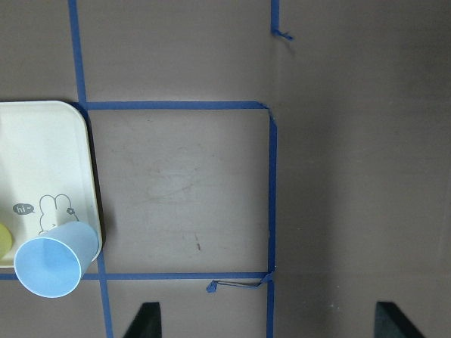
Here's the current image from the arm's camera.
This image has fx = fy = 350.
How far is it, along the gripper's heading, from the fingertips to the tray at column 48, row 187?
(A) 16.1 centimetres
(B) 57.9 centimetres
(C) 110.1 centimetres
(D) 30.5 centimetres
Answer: (D)
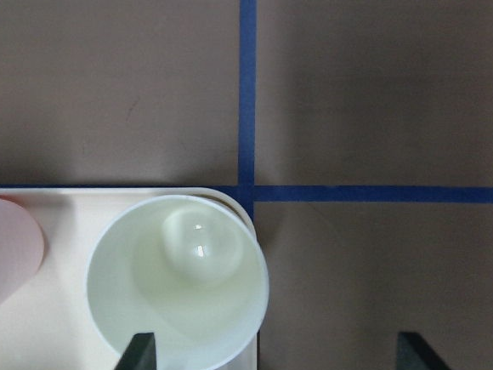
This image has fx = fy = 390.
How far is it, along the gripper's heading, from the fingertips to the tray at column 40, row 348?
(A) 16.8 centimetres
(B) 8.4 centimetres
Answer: (B)
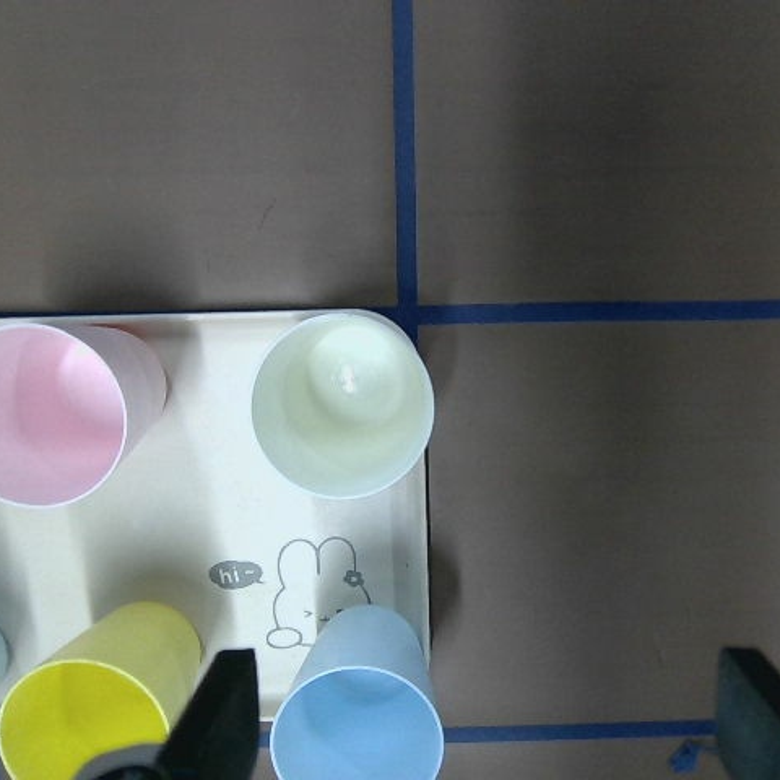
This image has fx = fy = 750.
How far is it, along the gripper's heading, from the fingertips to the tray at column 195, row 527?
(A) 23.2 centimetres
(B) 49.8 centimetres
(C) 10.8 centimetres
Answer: (A)
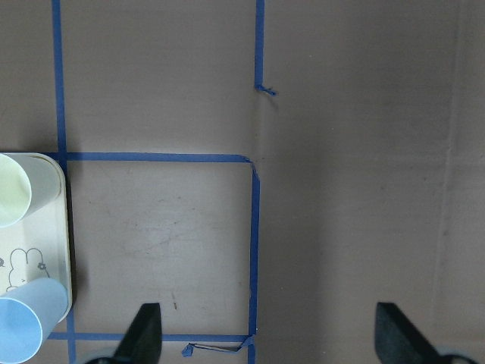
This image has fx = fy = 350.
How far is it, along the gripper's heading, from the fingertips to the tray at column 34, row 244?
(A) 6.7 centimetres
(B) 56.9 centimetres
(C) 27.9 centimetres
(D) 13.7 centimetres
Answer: (C)
